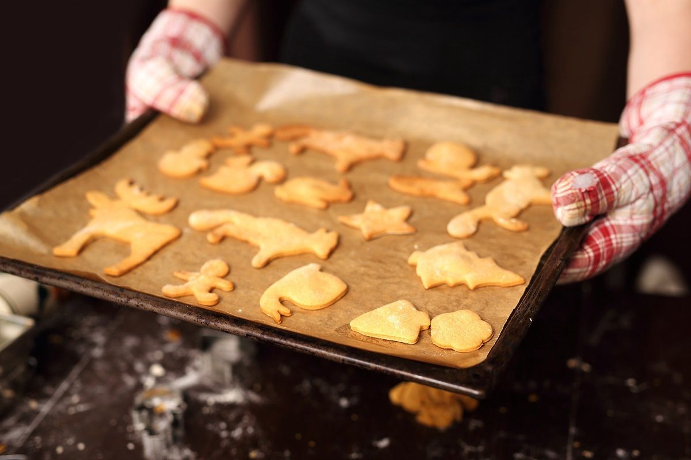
viewer distance to the red plaid oven mitt at pixel (172, 66) - 40.6 inches.
